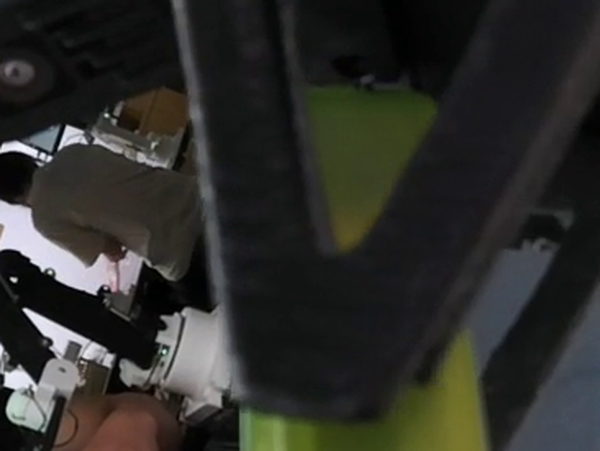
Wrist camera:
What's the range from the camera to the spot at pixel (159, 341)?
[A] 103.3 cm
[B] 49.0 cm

A

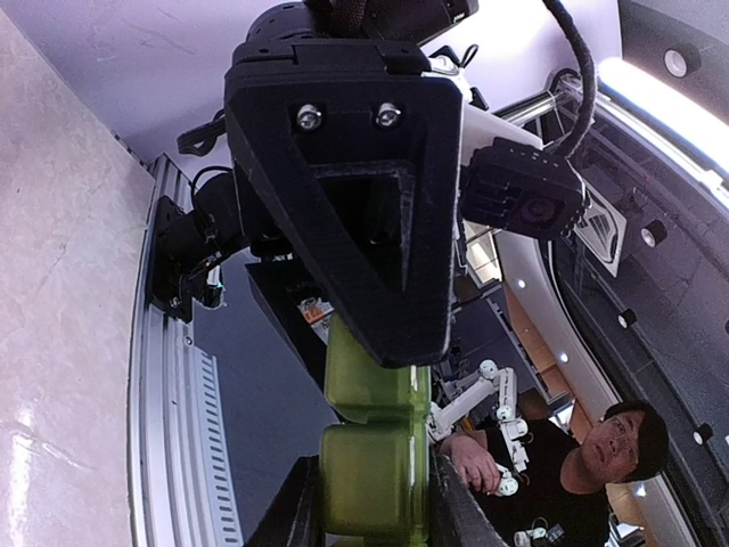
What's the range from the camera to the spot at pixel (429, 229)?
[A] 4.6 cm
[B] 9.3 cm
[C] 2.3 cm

B

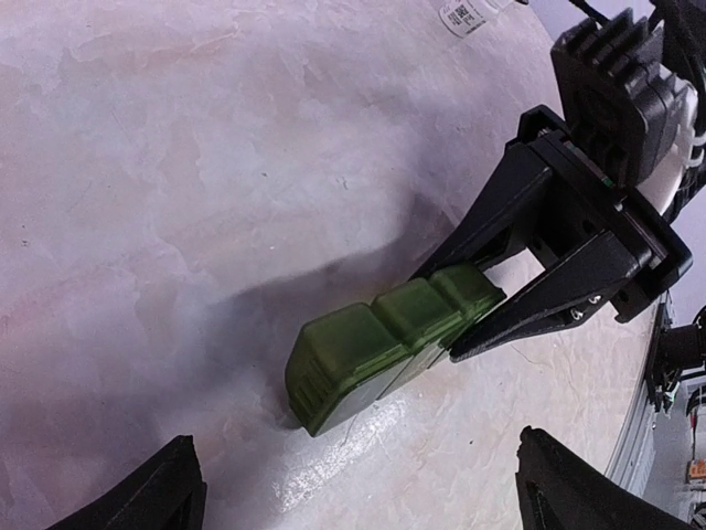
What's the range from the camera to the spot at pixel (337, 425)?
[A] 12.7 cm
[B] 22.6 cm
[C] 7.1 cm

A

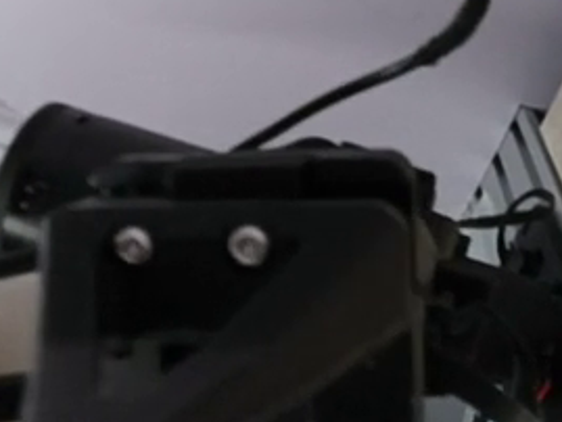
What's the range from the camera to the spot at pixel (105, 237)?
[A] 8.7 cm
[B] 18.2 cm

B

